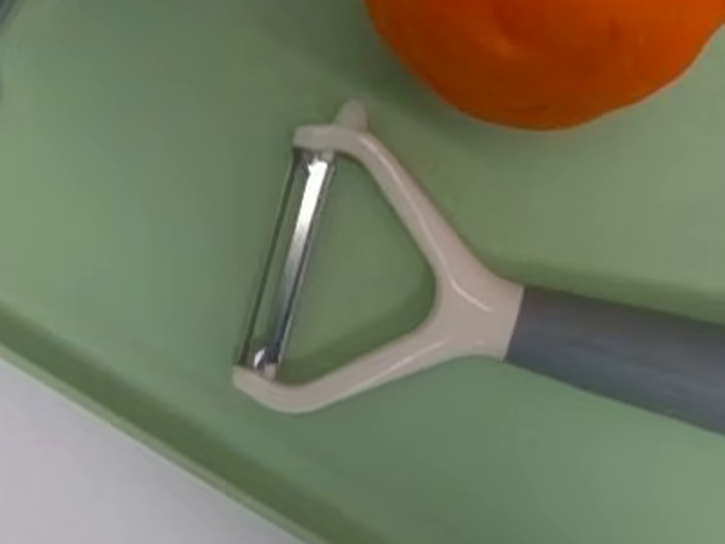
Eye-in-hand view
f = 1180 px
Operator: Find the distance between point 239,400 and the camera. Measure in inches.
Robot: 10.9
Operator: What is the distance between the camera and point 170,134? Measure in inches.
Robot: 10.8
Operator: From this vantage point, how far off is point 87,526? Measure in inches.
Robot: 11.0
